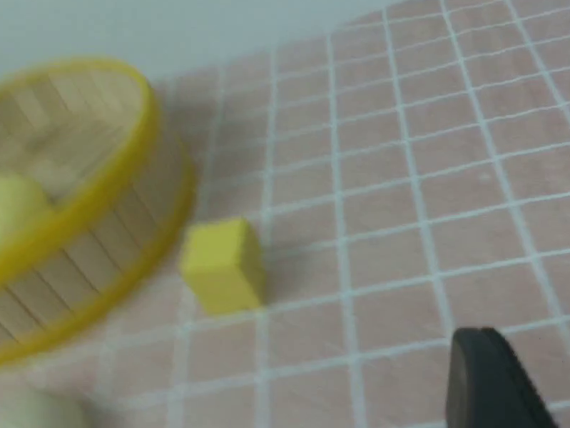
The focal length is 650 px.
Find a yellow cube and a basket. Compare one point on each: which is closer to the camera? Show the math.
Yellow cube: pixel (221, 266), depth: about 32.4 cm
Basket: pixel (65, 124), depth: about 47.6 cm
Depths: 32.4 < 47.6
Closer to the camera: yellow cube
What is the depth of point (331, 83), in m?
0.484
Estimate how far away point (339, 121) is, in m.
0.444
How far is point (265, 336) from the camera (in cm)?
32.6
